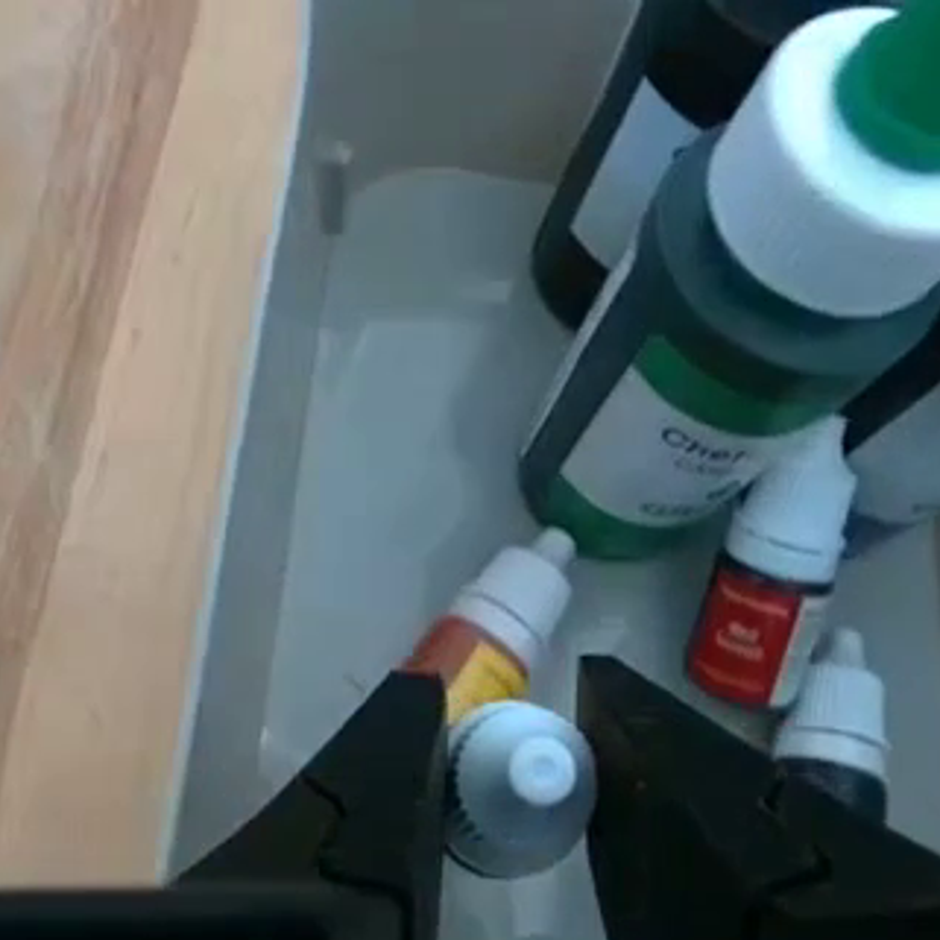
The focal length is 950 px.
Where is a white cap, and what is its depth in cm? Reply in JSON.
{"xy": [519, 774], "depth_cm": 8.6}
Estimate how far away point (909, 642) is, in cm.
17.6
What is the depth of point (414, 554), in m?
0.170
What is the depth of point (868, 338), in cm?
10.2
